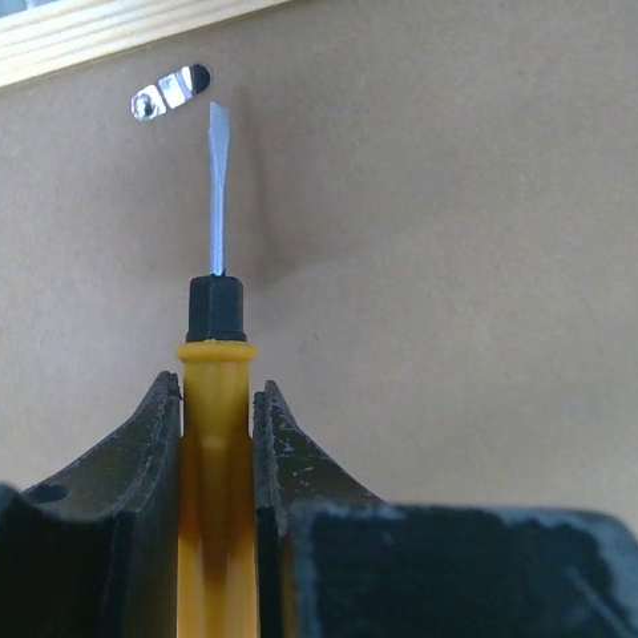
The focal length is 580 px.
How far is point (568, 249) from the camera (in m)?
0.192
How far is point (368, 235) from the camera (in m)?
0.184
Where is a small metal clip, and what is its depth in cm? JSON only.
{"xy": [172, 92], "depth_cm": 16.3}
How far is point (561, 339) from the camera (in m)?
0.207
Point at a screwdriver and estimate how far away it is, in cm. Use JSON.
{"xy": [215, 352], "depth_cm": 12.6}
